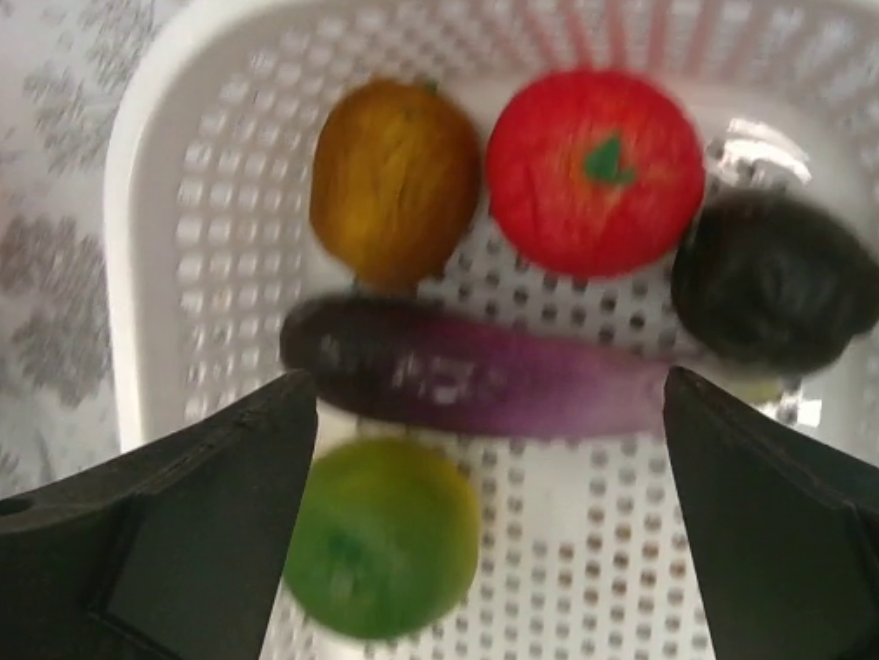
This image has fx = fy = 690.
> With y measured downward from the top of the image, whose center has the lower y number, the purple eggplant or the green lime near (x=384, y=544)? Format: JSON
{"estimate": "the purple eggplant"}
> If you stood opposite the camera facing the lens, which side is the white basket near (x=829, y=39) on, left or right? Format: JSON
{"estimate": "left"}
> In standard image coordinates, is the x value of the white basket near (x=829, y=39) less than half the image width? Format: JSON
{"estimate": "no"}
